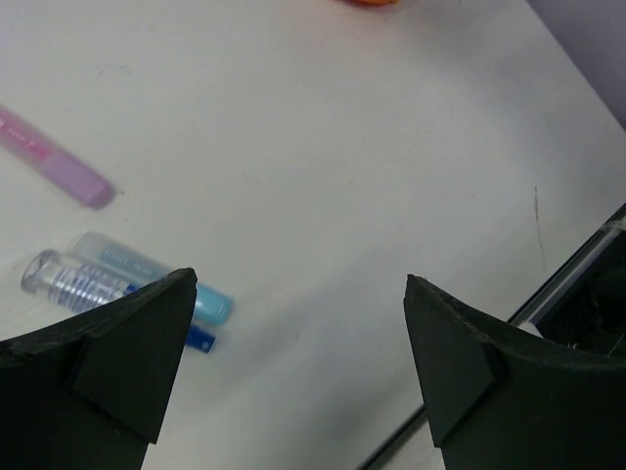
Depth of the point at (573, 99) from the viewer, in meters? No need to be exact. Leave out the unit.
0.51
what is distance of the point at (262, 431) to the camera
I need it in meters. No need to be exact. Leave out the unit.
0.28
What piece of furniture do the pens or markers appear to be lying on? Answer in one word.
Table
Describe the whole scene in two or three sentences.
A pale, smooth surface fills most of the view, with a pink pen-like object, a light blue one and a clear one with a dark blue end lying on the left. Two black gripper fingers reach in from the bottom corners, and a bit of something orange shows at the top edge. On the right, past the edge of the surface, there is a dark area and a greyish-purple patch.
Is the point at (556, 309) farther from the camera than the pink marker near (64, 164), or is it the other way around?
point at (556, 309)
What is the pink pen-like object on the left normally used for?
It is normally used for writing, drawing or marking on a surface.
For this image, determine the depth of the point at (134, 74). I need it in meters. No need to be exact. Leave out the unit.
0.33
